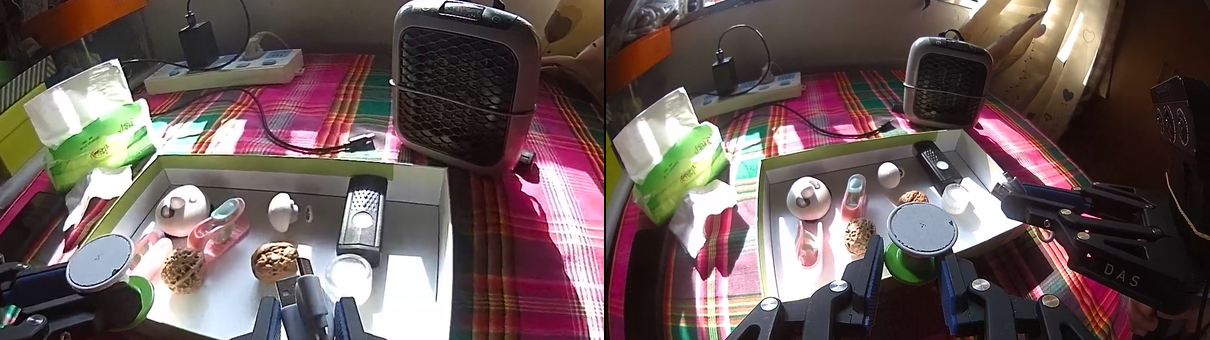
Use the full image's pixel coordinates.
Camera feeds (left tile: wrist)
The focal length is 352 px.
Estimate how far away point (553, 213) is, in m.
0.23
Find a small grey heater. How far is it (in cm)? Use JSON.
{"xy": [463, 88], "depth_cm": 22.3}
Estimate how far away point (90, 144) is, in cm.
34.4
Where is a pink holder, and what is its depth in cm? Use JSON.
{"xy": [221, 224], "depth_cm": 23.8}
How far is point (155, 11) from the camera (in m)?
0.60
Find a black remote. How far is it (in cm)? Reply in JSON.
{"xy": [362, 220], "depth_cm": 21.7}
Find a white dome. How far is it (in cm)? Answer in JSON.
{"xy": [181, 209], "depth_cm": 25.7}
